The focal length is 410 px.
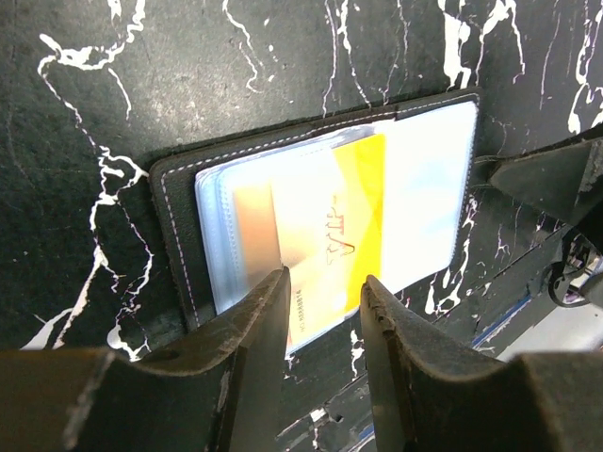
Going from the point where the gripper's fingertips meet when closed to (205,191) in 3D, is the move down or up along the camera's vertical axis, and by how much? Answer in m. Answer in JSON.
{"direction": "up", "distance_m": 0.030}

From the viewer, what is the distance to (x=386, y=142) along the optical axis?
16.6 centimetres

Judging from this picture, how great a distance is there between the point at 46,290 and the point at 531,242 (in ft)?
1.103

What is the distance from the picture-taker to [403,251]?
0.667 feet

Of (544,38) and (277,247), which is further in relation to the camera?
(544,38)

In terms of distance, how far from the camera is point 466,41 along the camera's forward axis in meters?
0.182

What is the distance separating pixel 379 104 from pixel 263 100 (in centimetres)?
5.5

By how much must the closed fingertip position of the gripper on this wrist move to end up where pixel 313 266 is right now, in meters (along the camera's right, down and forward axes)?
(-0.003, -0.002, 0.021)

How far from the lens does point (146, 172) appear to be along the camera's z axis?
0.125 meters

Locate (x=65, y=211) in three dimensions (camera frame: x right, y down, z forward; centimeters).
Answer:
(-6.5, -0.4, 11.7)

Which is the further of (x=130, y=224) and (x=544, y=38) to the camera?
(x=544, y=38)

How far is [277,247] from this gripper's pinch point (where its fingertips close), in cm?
2.1

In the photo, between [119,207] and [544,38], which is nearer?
[119,207]

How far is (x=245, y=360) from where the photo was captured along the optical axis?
0.074 m

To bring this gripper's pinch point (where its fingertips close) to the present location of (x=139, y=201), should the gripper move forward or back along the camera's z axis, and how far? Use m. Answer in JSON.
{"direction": "back", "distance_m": 0.021}

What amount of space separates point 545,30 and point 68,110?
23.3 cm

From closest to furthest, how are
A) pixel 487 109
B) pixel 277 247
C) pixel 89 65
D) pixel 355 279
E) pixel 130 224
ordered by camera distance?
pixel 89 65
pixel 130 224
pixel 277 247
pixel 355 279
pixel 487 109

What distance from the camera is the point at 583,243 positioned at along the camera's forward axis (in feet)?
1.303

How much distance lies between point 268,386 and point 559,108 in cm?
26.7

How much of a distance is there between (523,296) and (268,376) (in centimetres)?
35.0

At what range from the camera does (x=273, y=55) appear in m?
0.133

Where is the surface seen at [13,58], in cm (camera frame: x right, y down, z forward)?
(-6.6, -3.8, 9.8)

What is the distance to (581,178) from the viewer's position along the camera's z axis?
0.712 feet

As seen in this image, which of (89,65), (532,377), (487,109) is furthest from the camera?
(487,109)

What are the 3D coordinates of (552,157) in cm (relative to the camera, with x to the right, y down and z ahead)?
(13.5, -3.7, 20.9)

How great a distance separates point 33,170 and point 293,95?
8.1 cm

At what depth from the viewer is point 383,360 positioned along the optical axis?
8.2cm
